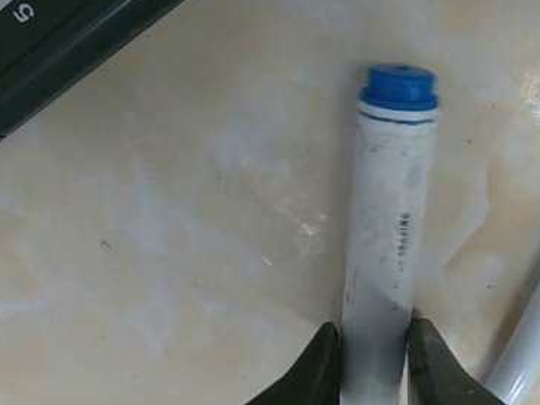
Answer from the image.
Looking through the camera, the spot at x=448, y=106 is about 12.5 cm away.
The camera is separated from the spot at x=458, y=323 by 14.2 cm.
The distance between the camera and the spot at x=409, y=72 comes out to 11.8 cm.
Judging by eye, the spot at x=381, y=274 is 13.1 cm from the camera.
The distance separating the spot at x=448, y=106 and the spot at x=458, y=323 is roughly 5.1 cm.
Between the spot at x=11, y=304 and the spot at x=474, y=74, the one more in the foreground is the spot at x=474, y=74.
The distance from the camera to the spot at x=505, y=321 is 13.9 cm.
